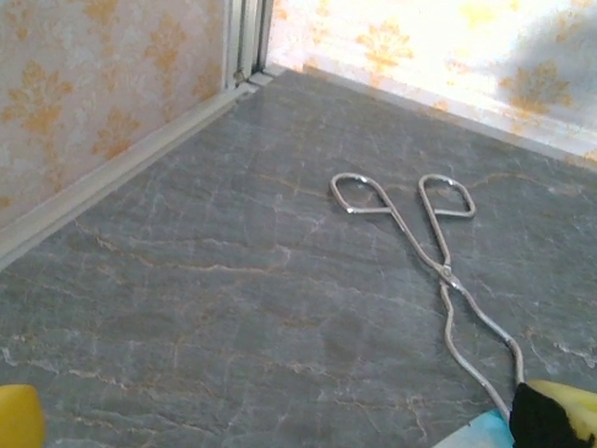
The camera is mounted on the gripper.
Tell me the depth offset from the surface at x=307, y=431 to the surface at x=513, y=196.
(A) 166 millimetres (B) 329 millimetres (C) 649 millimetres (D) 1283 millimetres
A
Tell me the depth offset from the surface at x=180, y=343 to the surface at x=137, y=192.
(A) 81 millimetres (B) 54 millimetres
A
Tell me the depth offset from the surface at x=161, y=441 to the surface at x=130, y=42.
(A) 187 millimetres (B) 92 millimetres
A
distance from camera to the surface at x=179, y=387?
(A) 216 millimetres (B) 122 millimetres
A
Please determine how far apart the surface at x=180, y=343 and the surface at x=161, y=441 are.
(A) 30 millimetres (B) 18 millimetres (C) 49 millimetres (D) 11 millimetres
C
